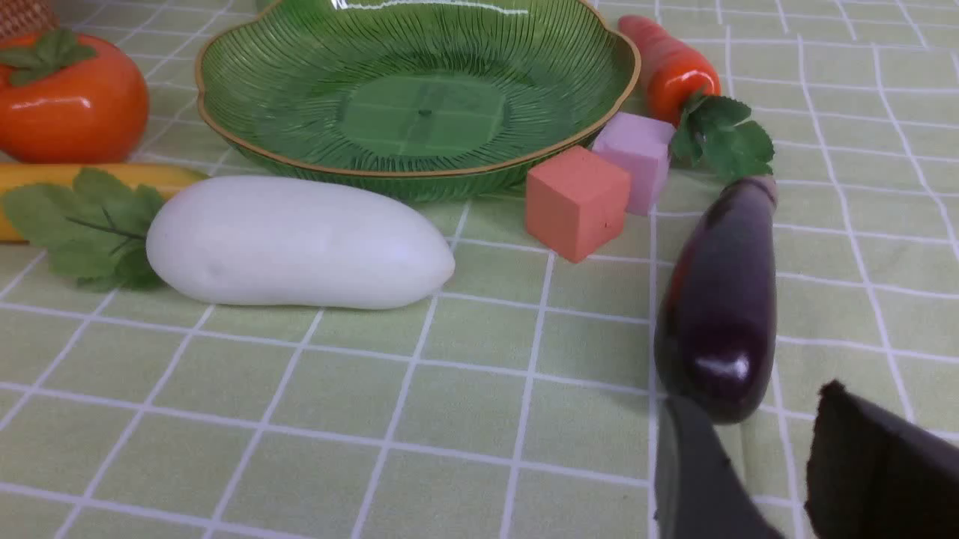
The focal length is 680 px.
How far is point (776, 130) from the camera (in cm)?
40.8
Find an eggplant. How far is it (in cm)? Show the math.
Position in the image: (714, 345)
Opposite edges: (662, 300), (775, 300)
Size in the image = 775 − 662 = 113 px
Actual size ≈ 4.0 cm
Depth = focal length × actual size ÷ size in the image = 680 × 4.0 ÷ 113 = 24.1 cm
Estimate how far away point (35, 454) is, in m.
0.249
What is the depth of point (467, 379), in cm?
27.3
